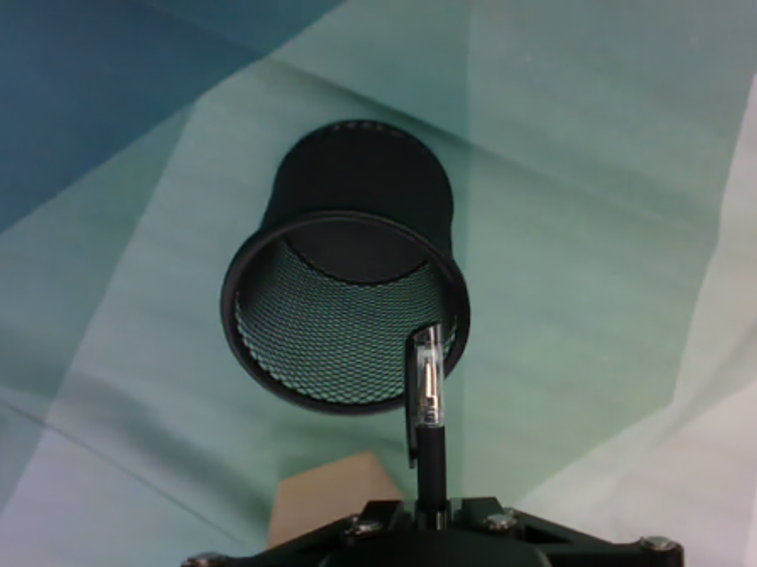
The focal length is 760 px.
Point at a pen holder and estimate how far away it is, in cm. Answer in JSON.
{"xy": [342, 279], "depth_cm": 37.7}
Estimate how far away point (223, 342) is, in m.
0.400
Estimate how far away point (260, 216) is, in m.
0.361
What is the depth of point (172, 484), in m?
0.456
